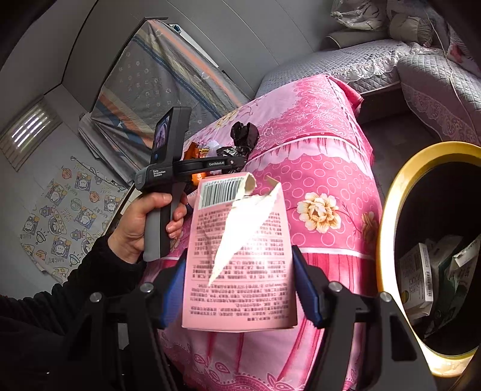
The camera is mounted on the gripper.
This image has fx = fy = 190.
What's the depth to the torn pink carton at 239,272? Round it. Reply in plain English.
In camera coordinates, the torn pink carton at 239,272 has a depth of 10 centimeters.

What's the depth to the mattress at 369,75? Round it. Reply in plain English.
In camera coordinates, the mattress at 369,75 has a depth of 60 centimeters.

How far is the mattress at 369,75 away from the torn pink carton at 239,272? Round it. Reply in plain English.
Going straight from the mattress at 369,75 to the torn pink carton at 239,272 covers 110 centimeters.

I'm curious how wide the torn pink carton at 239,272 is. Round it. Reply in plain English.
The torn pink carton at 239,272 measures 6 centimeters across.

